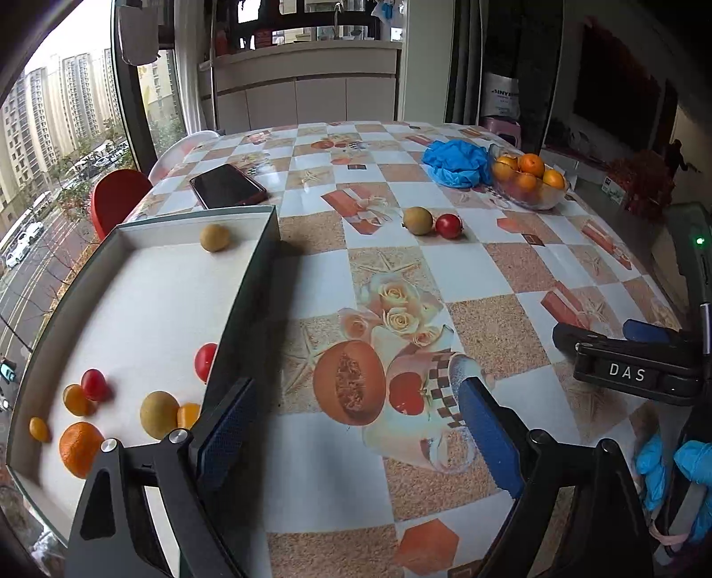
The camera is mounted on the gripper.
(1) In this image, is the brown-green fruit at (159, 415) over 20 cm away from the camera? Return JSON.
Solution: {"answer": false}
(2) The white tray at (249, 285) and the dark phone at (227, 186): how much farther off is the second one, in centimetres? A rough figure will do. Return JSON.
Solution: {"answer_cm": 14}
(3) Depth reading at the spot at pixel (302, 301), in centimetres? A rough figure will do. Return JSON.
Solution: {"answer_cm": 19}
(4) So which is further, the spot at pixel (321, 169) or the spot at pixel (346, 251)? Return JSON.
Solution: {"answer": "spot at pixel (321, 169)"}
